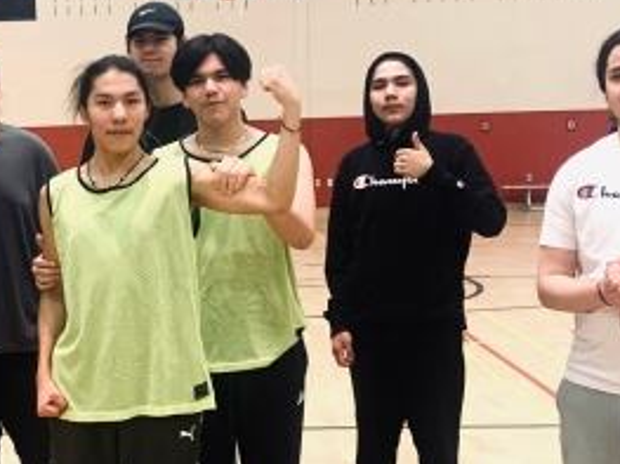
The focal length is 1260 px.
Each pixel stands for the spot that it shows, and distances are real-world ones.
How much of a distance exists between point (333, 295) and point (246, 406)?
80 centimetres

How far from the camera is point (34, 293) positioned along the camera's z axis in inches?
150

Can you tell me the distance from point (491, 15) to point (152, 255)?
43.4ft

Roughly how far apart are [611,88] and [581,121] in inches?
522

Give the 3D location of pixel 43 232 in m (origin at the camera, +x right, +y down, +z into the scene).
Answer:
(-0.68, 0.00, 3.17)

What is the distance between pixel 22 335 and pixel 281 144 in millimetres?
1221

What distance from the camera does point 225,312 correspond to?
330 cm

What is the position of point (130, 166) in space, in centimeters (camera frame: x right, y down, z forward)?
(-44, -17, 311)

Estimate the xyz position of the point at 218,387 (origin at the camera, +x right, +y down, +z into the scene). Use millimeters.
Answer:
(-239, 404, 3260)

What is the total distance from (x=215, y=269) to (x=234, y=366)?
26 cm

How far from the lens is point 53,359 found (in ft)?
10.1

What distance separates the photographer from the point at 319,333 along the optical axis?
29.1 feet

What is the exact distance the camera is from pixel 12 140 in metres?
3.88

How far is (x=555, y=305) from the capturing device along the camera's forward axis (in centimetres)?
300

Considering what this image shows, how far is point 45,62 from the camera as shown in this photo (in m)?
14.9

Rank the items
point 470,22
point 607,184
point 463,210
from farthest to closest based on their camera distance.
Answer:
point 470,22 → point 463,210 → point 607,184

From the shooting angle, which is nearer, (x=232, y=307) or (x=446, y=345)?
(x=232, y=307)

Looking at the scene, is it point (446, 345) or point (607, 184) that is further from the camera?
point (446, 345)

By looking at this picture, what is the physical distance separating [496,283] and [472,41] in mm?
5396

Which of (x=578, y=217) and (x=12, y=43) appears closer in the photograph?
(x=578, y=217)

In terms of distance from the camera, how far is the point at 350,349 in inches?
155

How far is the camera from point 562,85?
52.3 feet

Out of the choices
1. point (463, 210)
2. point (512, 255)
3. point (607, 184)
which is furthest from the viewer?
point (512, 255)
